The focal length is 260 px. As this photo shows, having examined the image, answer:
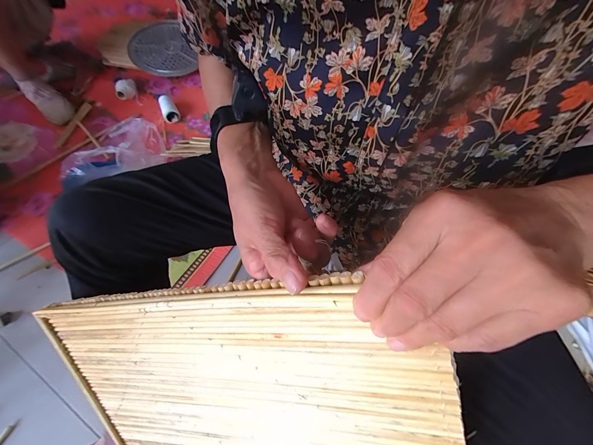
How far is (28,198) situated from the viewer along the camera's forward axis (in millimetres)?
738

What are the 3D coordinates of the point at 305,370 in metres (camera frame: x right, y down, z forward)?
(0.008, 0.132, 0.235)

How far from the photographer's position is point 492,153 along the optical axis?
19.0 cm

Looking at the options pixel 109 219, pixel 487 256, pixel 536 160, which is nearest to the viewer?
pixel 487 256

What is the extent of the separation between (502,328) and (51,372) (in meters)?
0.818

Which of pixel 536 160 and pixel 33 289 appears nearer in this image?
pixel 536 160

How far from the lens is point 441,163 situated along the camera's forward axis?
209mm

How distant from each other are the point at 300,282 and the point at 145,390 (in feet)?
1.028

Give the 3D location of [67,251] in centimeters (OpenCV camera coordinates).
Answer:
(-27.1, 3.4, 31.0)

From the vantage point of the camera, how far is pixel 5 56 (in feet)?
2.623

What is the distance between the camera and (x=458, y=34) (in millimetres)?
147

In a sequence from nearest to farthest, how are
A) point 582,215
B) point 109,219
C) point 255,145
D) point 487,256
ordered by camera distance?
1. point 487,256
2. point 582,215
3. point 255,145
4. point 109,219

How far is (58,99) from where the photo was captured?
3.250 ft

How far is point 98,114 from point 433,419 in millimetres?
1244

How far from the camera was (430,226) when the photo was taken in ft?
0.445

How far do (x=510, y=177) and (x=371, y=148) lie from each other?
106mm

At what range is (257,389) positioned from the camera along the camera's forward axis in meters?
0.269

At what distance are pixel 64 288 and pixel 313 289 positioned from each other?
765mm

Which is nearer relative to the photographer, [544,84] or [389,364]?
[544,84]

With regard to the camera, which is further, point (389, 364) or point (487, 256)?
point (389, 364)

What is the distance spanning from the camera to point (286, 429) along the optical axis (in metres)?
0.287

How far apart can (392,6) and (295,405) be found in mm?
333

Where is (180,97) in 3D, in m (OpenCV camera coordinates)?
(-0.444, -0.479, 1.004)
